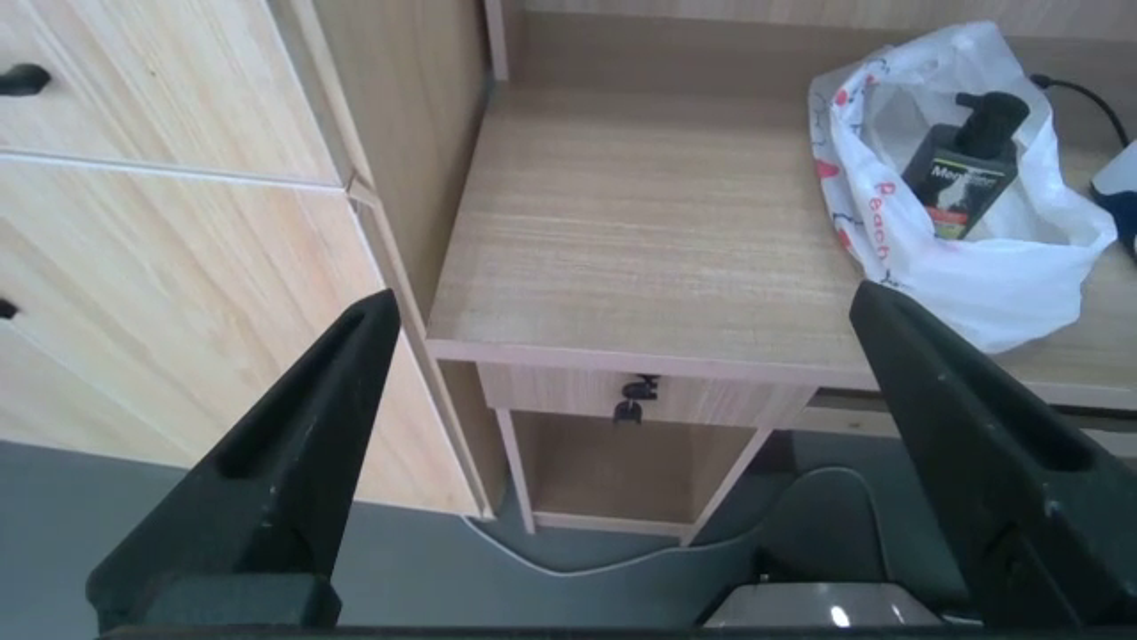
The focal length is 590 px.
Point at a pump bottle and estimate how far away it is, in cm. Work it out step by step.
Location: (969, 160)
Edge pixels: (932, 128), (1004, 188)
Apparent size = √((1004 − 932)² + (188 − 128)²) = 94 px
True size ≈ 6.8 cm
Distance = focal length × true size / apparent size = 590 × 6.8 / 94 = 42.7 cm
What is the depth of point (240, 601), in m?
0.07
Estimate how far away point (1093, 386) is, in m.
0.44
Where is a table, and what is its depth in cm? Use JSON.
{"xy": [620, 232], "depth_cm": 50.3}
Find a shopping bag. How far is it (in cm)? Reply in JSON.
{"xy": [962, 267], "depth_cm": 39.4}
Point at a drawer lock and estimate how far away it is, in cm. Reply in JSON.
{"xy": [629, 399], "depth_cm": 48.5}
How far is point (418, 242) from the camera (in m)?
0.49
